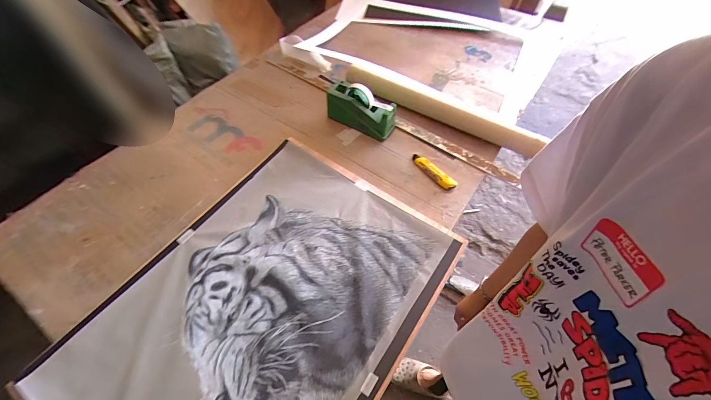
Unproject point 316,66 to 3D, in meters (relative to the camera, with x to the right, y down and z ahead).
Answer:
(-0.141, -0.483, 1.113)

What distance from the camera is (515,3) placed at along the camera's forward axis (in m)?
1.894

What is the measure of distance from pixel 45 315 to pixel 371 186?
0.754 meters

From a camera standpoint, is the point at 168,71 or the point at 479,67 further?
the point at 168,71

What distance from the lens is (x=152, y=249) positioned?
2.361 ft

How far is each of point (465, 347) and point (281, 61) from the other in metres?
1.062

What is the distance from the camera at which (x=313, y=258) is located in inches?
27.68

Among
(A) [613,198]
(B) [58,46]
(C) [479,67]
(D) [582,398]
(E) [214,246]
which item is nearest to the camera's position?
(A) [613,198]

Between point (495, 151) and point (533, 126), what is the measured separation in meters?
1.453

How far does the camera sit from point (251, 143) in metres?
0.920

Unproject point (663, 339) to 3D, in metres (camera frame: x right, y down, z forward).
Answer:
(0.209, 0.095, 0.210)

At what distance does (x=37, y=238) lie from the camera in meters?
0.736

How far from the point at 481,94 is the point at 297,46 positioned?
67.0cm

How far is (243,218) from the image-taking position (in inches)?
29.85

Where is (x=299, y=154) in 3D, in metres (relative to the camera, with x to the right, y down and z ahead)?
(-0.155, -0.127, 0.858)

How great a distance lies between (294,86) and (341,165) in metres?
0.384

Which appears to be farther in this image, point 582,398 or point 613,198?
point 582,398

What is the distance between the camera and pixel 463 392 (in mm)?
487

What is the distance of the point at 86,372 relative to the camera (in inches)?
22.35

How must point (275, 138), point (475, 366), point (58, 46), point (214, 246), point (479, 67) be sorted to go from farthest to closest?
point (58, 46), point (479, 67), point (275, 138), point (214, 246), point (475, 366)

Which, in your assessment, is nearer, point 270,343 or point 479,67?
point 270,343

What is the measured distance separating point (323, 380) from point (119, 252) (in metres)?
0.552

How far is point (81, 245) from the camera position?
0.727m
